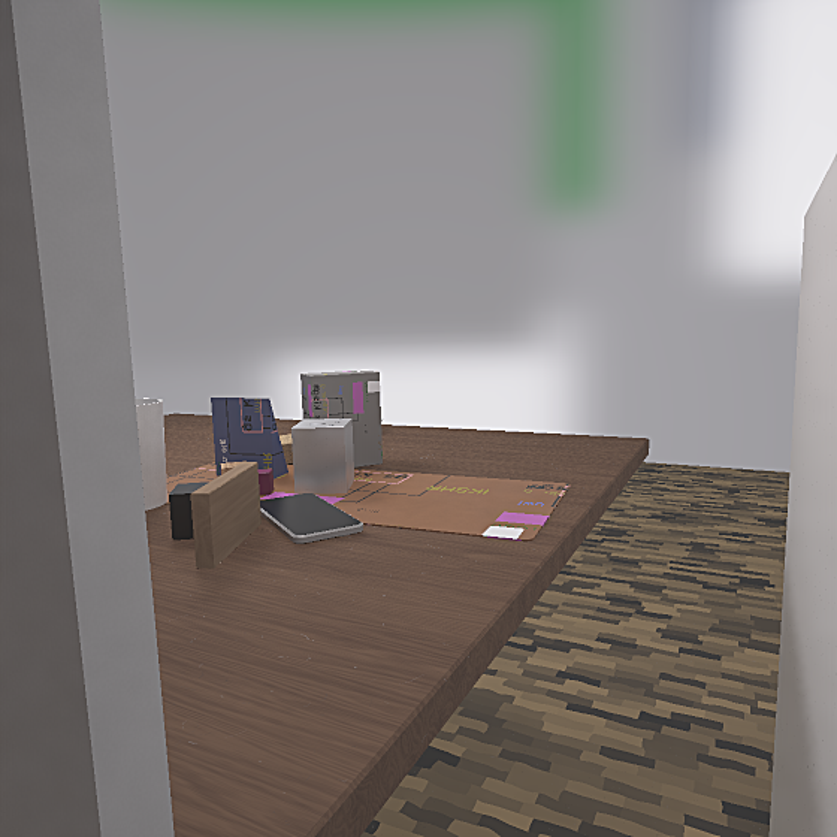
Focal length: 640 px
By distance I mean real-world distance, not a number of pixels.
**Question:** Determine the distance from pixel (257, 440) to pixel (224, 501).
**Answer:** about 28cm

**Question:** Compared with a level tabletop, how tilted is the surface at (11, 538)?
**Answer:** about 90 deg

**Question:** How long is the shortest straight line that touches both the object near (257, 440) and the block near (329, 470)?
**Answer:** about 5cm

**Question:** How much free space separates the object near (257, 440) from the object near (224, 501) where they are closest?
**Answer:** about 19cm

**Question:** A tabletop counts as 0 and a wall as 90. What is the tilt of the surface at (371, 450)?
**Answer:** about 90 deg

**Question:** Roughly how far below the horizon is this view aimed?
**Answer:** about 8 deg

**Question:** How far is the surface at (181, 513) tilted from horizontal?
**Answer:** about 90 deg

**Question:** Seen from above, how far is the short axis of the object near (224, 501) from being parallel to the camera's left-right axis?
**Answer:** about 5 deg

